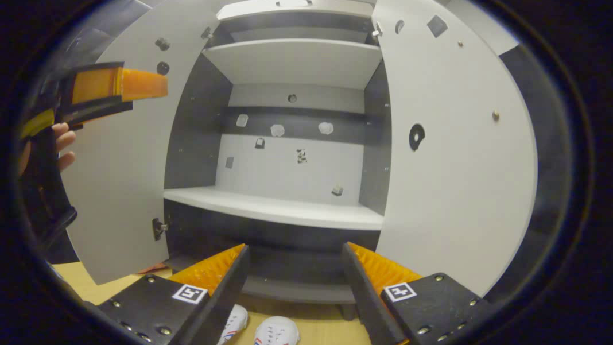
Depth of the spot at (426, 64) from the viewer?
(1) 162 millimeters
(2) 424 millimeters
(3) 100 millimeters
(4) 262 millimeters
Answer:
1
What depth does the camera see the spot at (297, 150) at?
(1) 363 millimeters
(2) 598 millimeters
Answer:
2
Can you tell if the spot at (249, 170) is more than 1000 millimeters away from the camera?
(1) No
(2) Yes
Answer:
1
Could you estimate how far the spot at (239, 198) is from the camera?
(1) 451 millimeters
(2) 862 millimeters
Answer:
1
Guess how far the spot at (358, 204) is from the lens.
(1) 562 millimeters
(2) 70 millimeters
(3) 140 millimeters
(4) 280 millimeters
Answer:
1
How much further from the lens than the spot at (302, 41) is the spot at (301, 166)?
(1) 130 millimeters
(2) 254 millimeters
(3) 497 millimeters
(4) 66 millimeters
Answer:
2
